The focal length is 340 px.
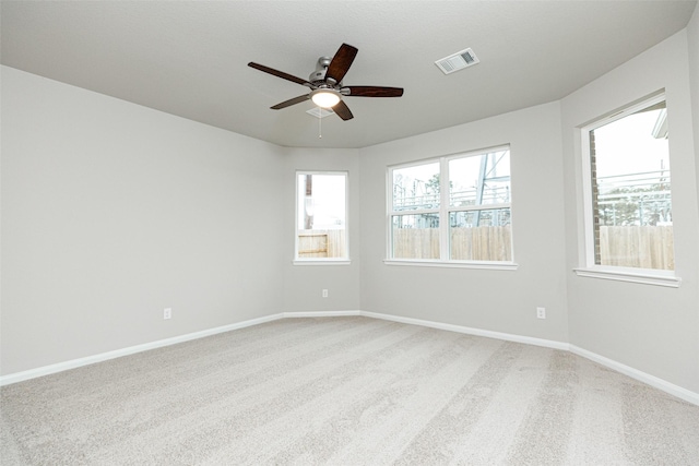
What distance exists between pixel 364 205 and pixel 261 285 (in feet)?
6.26

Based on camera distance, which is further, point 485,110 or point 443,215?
point 443,215

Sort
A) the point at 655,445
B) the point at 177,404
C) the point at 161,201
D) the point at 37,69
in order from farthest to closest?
the point at 161,201, the point at 37,69, the point at 177,404, the point at 655,445

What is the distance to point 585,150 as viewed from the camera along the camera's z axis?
334cm

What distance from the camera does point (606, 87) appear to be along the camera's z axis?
301cm

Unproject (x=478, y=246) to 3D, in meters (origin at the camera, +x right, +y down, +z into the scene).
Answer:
(1.59, 0.16, 4.17)

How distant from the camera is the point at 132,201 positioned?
3.51 m

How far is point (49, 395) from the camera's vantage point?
8.16 feet

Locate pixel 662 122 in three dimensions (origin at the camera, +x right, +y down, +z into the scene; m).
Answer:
(2.48, -0.87, 2.69)

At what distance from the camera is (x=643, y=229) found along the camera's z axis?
2.81 m

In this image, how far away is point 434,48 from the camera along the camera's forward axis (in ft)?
8.39

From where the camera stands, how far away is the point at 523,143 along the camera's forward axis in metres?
3.78

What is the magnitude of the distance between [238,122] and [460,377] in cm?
363

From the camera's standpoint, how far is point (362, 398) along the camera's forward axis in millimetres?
2395

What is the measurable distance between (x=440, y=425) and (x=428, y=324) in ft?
8.01

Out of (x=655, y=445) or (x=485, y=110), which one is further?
(x=485, y=110)

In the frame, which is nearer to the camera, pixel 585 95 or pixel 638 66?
pixel 638 66

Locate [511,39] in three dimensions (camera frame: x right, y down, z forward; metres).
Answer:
(1.18, -1.40, 2.46)

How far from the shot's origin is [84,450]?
72.0 inches

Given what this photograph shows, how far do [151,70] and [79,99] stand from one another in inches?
35.3

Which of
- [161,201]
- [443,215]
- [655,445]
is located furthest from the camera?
[443,215]

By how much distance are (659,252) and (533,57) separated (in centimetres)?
185

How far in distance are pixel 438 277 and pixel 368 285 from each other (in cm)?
114
